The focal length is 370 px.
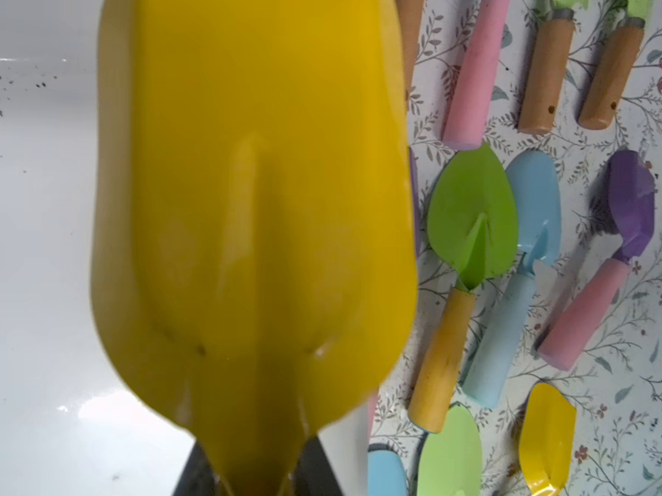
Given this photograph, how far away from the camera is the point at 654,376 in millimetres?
493

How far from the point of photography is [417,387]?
30.3 centimetres

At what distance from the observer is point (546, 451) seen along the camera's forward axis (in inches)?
14.65

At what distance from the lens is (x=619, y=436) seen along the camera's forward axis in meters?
0.474

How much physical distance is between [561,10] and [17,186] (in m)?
0.390

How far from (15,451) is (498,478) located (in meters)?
0.387

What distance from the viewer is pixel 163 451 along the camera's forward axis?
21.3 centimetres

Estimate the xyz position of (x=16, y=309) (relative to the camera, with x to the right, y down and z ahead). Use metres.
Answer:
(-0.159, 0.030, 0.162)

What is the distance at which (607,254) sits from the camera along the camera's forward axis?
0.423m

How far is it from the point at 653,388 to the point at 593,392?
0.335ft

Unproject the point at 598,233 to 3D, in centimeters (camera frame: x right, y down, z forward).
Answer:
(24.4, -1.5, 41.2)

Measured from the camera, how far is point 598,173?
1.313ft

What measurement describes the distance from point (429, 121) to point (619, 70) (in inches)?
7.25

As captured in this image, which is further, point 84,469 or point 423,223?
point 423,223

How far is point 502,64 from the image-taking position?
32.3 centimetres

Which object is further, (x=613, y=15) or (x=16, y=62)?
(x=613, y=15)

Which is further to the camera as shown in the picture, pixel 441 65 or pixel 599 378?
pixel 599 378
